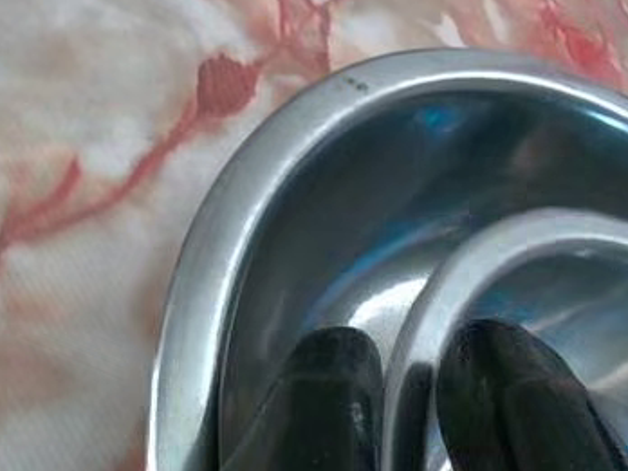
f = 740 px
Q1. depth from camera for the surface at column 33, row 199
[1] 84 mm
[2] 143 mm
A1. 2

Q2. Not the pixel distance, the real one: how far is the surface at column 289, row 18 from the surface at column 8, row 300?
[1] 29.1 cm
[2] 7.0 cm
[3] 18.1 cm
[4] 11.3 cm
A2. 4

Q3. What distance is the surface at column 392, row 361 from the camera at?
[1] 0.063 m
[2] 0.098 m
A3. 2

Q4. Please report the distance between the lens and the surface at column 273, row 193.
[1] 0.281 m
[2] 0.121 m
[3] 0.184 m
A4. 2

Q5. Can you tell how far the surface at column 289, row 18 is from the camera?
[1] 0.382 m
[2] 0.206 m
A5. 2

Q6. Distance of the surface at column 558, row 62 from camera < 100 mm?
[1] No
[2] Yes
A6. 1

